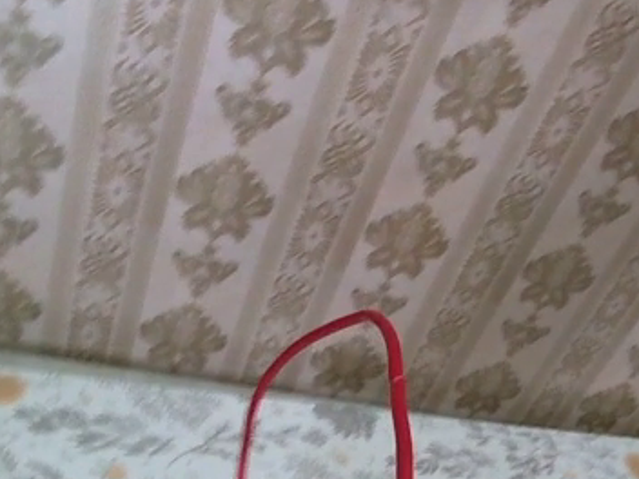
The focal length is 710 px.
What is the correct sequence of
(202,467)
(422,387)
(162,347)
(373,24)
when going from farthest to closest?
(422,387), (162,347), (202,467), (373,24)

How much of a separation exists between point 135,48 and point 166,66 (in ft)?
0.067

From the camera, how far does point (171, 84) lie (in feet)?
1.520

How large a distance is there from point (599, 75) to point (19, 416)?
46.7 centimetres

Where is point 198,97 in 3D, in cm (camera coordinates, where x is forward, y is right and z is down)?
(46.9, -7.6, -9.1)

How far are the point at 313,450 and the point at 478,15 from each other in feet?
1.135

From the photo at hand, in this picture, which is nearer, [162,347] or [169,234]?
[169,234]

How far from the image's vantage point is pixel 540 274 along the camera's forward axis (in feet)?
1.897

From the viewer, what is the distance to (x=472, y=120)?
493mm

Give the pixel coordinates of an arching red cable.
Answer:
(398, 401)

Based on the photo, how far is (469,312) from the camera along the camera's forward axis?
1.955 ft

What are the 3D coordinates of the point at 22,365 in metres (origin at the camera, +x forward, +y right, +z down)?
(0.548, -0.220, 0.095)

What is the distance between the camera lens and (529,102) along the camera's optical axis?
19.21 inches

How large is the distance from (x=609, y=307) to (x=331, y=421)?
0.266 m

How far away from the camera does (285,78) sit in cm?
46.6

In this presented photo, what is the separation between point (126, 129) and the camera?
18.86 inches

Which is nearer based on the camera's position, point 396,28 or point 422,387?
point 396,28

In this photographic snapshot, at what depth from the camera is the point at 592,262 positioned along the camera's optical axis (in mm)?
575
